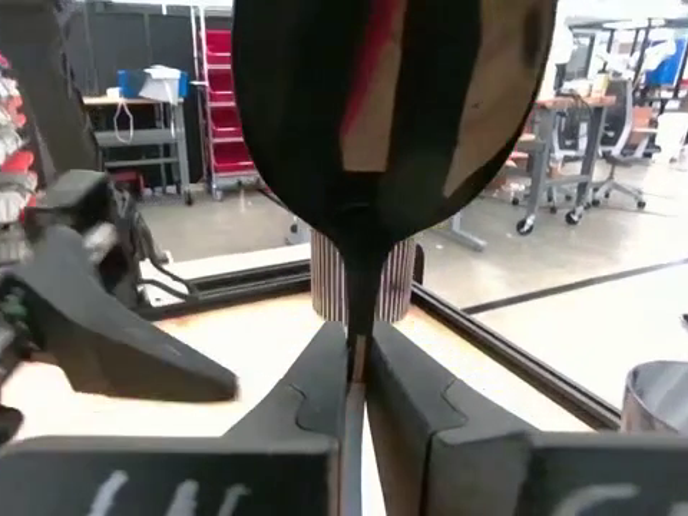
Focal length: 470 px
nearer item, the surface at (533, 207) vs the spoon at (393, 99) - the spoon at (393, 99)
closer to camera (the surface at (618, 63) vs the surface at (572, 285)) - the surface at (572, 285)
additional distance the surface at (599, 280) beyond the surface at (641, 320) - 0.42 meters
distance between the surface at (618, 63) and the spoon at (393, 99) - 4.67 meters
